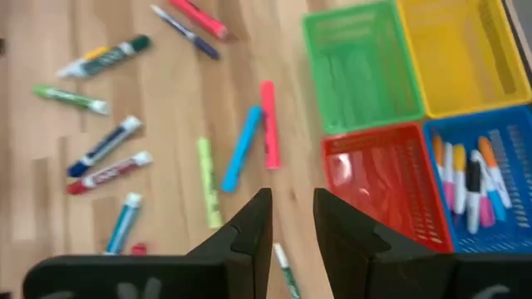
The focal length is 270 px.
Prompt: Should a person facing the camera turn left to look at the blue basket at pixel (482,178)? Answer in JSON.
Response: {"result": "yes"}

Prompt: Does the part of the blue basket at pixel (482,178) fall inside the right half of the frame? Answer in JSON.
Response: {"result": "yes"}

